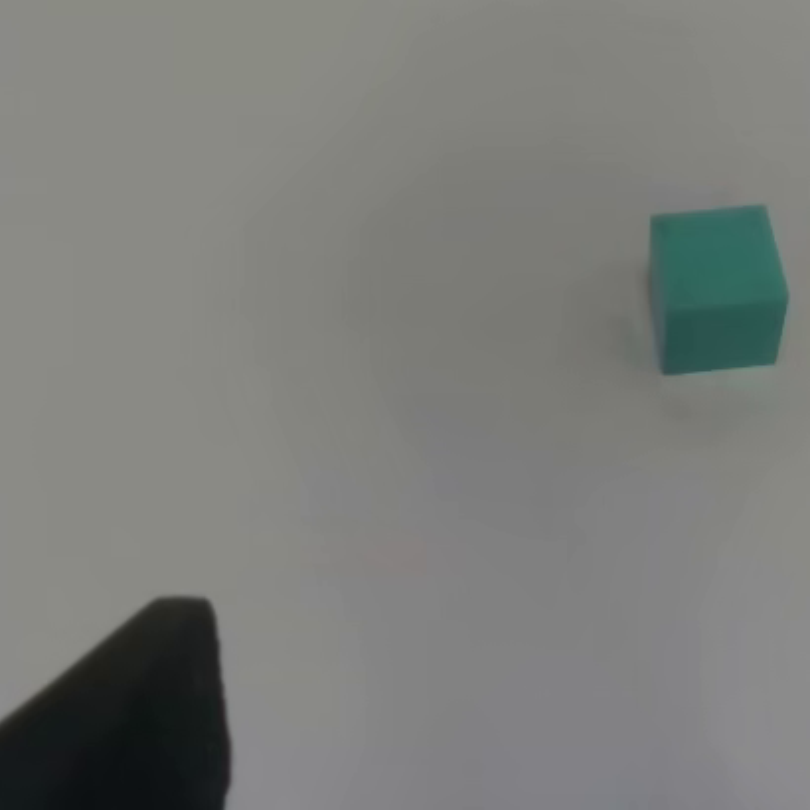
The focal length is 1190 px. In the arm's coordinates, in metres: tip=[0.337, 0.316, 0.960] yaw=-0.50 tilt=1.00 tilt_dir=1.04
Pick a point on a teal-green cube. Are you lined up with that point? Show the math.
Teal-green cube: at (718, 289)
Where the gripper would land if lowered straight down: below the picture
Gap right in the picture ≈ 0.056 m
Gap up in the picture ≈ 0.183 m
Picture right, in the arm's axes = (cos(yaw), sin(yaw)) = (cos(-0.50), sin(-0.50)) = (0.878, -0.479)
Picture up, in the arm's axes = (-sin(yaw), cos(yaw)) = (0.479, 0.878)
Move = gap right × picture right + gap up × picture up = 0.056 × (0.878, -0.479) + 0.183 × (0.479, 0.878) = (0.137, 0.134) m
New position = tip + move = (0.337, 0.316) + (0.137, 0.134) = (0.474, 0.450) m
Length of the move = √(0.137² + 0.134²) = 0.192 m
Lined up (within 0.02 m)? 0.192 ≥ 0.02, so no
